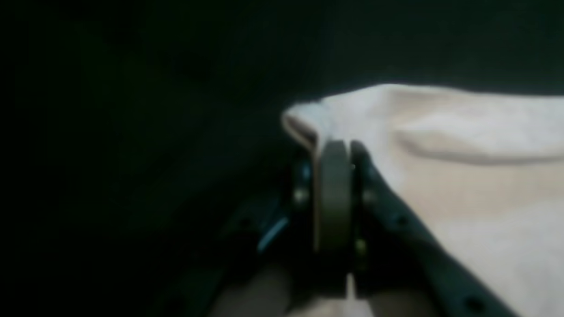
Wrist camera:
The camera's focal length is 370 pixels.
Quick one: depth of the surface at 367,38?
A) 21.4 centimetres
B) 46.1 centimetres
A) 21.4 centimetres
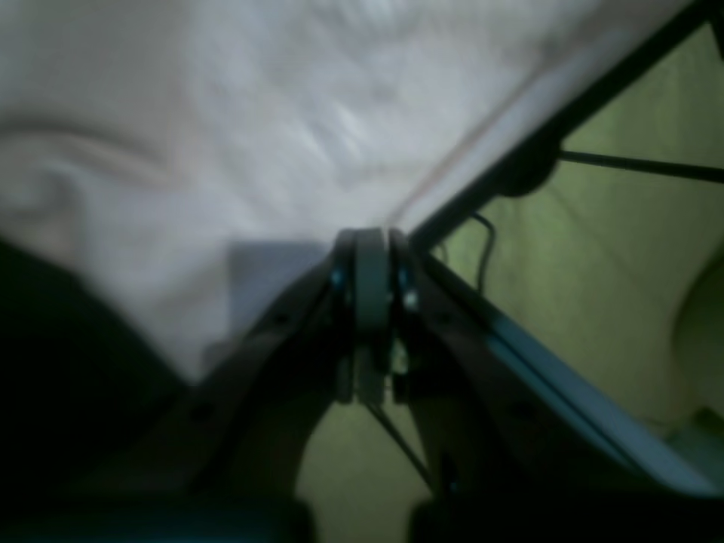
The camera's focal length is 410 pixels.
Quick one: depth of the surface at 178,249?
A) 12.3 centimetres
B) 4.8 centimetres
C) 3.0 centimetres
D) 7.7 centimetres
A) 12.3 centimetres
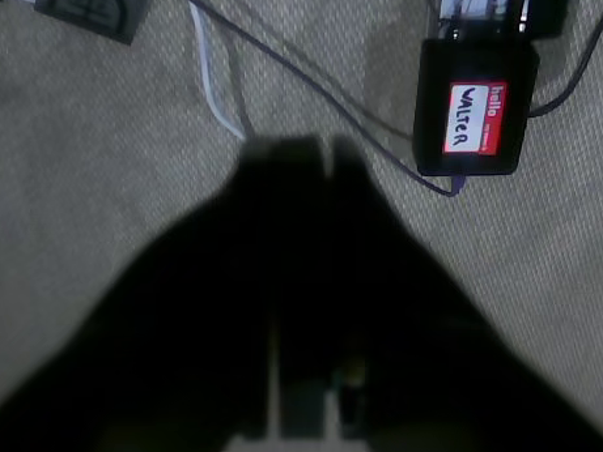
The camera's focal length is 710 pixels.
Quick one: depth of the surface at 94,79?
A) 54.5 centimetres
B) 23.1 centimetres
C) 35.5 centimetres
C) 35.5 centimetres
